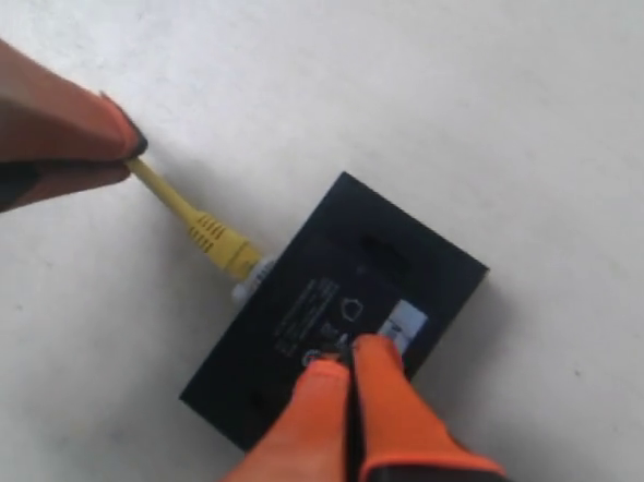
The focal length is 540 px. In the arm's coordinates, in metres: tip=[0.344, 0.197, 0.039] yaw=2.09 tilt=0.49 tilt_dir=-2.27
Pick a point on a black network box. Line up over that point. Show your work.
Black network box: pixel (371, 256)
Spot straight below the gripper: (380, 363)
Gap right in the image: about 0.000 m
Gap up in the image: about 0.032 m
Image right, in the arm's axes = (cos(yaw), sin(yaw)) = (cos(2.09), sin(2.09)) = (-0.496, 0.868)
Image up, in the arm's axes = (-sin(yaw), cos(yaw)) = (-0.868, -0.496)
Move = gap right * image right + gap up * image up = 0.000 * (-0.496, 0.868) + 0.032 * (-0.868, -0.496) = (-0.028, -0.016) m
New position = tip + move = (0.344, 0.197) + (-0.028, -0.016) = (0.316, 0.181) m
Distance to move = sqrt((-0.028)^2 + (-0.016)^2) = 0.032 m
Lined up before moving (within 0.02 m)? 0.032 >= 0.02, so no
